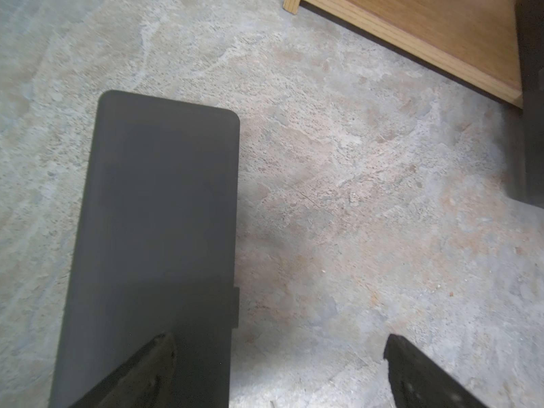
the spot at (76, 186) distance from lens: 12.6 cm
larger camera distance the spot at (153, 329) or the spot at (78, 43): the spot at (78, 43)
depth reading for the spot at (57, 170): 12.6 cm
